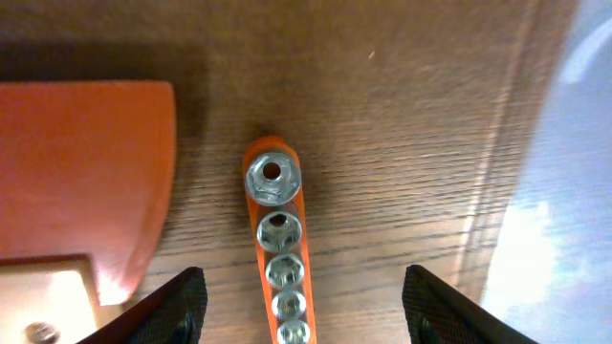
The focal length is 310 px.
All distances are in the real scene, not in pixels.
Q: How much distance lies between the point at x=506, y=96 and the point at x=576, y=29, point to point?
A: 31 mm
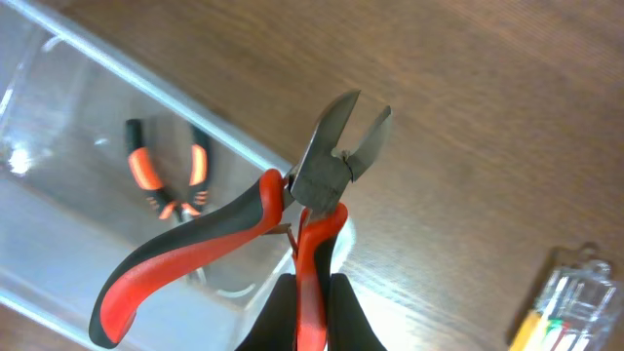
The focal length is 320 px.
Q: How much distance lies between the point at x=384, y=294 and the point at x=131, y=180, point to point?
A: 275 mm
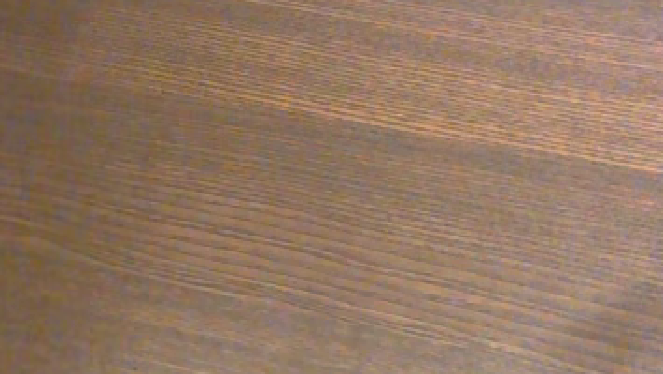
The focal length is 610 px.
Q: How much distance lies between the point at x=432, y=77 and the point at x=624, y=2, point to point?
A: 104 mm
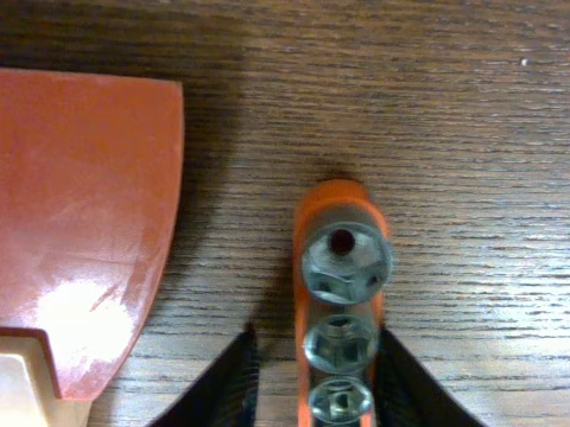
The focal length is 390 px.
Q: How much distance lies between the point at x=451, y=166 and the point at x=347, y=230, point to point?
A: 29 mm
